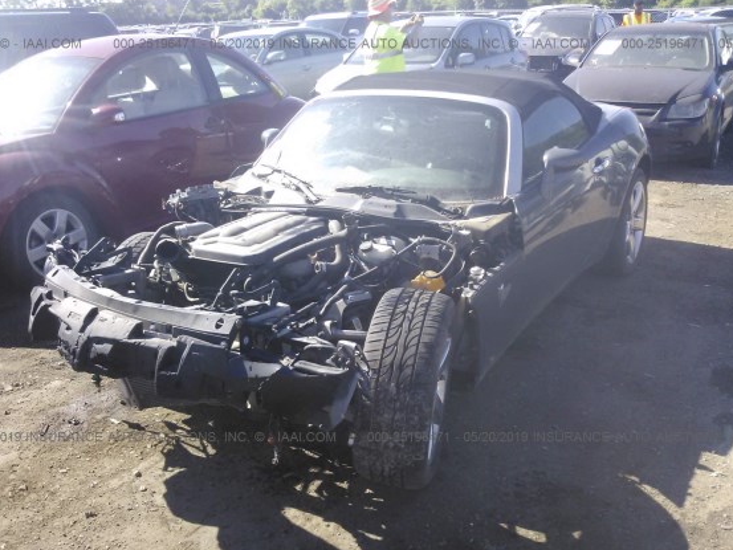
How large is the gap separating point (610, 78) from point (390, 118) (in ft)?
21.2

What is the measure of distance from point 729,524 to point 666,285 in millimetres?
3012

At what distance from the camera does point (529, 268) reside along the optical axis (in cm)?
429

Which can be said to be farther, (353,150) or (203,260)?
(353,150)

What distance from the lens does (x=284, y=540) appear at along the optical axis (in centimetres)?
312

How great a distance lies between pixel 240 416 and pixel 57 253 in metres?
1.24

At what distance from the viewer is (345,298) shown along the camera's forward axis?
11.3ft

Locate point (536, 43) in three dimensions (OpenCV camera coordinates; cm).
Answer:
(352, -481, 1617)

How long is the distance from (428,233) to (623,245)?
253 cm

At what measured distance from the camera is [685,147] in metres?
9.32

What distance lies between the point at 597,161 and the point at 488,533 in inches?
122

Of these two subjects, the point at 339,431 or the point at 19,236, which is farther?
the point at 19,236

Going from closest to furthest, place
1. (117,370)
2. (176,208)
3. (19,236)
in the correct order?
(117,370), (176,208), (19,236)

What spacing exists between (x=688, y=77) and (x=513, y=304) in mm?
7118

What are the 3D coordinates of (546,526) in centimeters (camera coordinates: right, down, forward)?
(74, 103, 319)

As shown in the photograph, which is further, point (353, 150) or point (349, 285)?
point (353, 150)

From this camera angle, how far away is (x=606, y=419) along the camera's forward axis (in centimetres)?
402

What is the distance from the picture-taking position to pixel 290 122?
527 centimetres

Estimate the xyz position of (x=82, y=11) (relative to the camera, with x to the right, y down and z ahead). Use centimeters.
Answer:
(-383, -356, 1046)

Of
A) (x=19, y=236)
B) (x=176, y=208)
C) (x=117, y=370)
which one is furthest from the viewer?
(x=19, y=236)

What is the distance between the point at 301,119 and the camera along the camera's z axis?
203 inches

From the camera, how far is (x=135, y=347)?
3056 mm

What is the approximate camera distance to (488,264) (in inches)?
157
